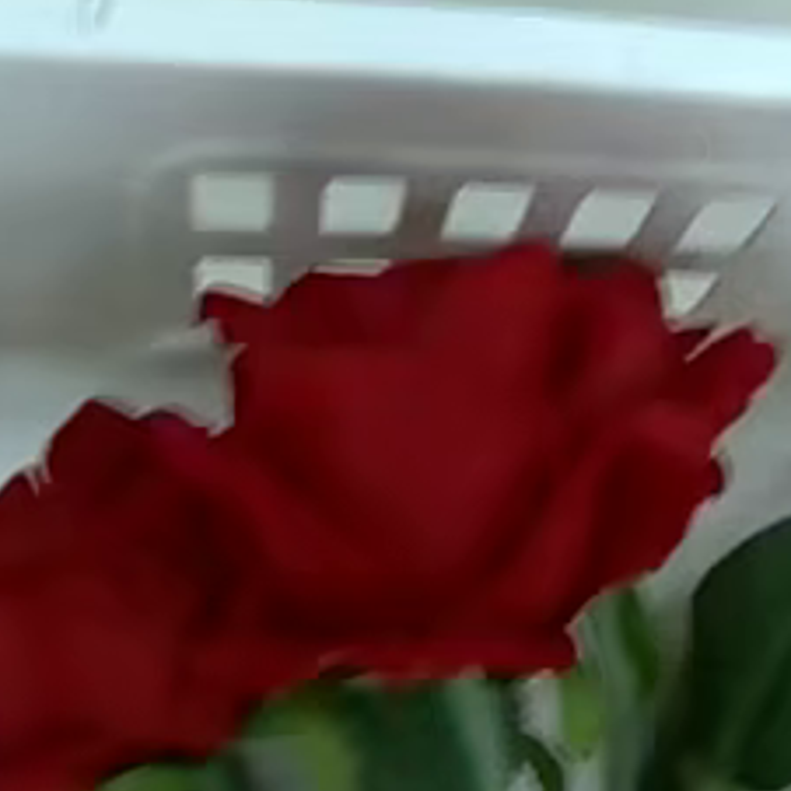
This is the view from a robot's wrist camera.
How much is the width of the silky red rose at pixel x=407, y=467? About 8.4 cm
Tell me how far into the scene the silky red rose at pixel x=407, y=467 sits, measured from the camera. About 21.7 cm
